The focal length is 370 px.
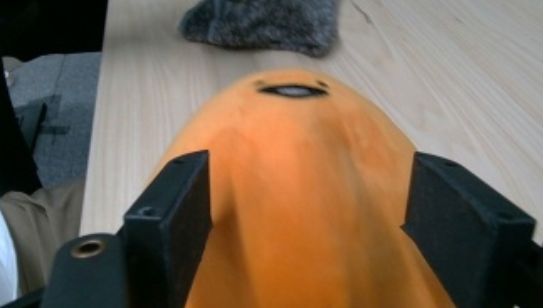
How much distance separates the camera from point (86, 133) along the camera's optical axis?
4.138 ft

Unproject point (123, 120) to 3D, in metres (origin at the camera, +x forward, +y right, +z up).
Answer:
(0.289, -0.117, 0.027)

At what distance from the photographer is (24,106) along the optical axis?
136.4 cm

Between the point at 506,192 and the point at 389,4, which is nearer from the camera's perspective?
the point at 506,192

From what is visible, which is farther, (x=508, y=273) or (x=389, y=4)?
(x=389, y=4)

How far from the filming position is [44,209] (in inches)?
12.90

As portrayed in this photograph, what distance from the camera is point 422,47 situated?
12.82 inches

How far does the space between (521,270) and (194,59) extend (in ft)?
1.034

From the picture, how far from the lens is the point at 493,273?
70 mm

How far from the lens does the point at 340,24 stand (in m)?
0.360

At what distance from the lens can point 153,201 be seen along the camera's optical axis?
0.243 ft

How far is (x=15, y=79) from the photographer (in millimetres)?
1504

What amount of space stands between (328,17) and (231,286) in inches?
11.21

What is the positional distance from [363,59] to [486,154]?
13.0cm

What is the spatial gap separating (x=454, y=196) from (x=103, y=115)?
282 millimetres

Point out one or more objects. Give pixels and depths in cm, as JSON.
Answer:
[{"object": "grey sock", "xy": [271, 5], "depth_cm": 32.7}]

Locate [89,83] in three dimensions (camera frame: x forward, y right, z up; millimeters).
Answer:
(1451, -725, 282)

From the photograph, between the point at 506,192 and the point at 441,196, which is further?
the point at 506,192
